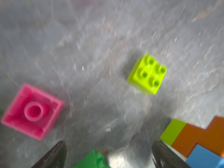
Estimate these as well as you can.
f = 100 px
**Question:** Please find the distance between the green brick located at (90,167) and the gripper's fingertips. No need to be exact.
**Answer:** 0.02m.

